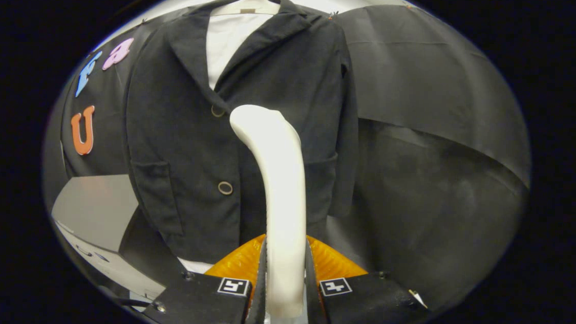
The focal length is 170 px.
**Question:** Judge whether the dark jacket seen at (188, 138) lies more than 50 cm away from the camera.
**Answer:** No.

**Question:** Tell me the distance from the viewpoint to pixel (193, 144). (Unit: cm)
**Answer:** 21.3 cm.

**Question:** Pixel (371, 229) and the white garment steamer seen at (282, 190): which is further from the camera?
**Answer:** Pixel (371, 229).

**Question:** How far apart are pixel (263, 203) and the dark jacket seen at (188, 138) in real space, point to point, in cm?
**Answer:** 16.8 cm.

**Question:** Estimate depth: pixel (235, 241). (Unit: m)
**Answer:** 0.263 m.

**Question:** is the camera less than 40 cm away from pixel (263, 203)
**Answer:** Yes.

